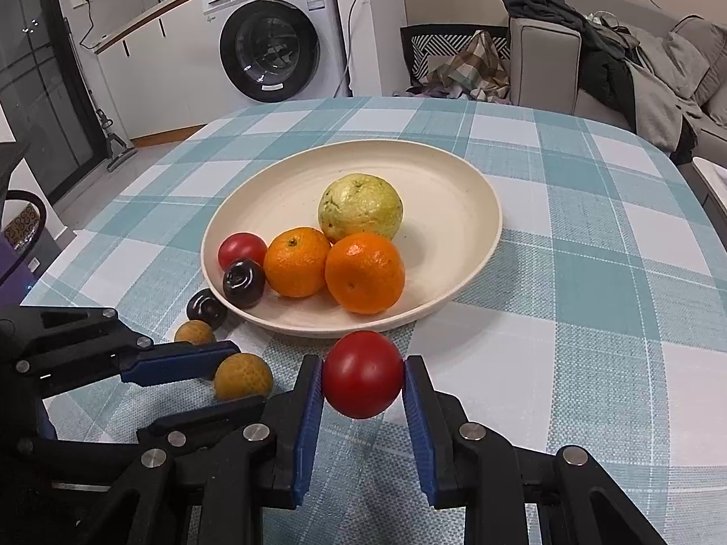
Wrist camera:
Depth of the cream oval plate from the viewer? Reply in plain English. The cream oval plate is at a depth of 0.228 m.
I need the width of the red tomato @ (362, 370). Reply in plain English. The width across the red tomato @ (362, 370) works out to 0.028 m.
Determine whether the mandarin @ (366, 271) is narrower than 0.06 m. yes
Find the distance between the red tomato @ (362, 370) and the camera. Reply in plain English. From the lens, the red tomato @ (362, 370) is about 0.111 m away.
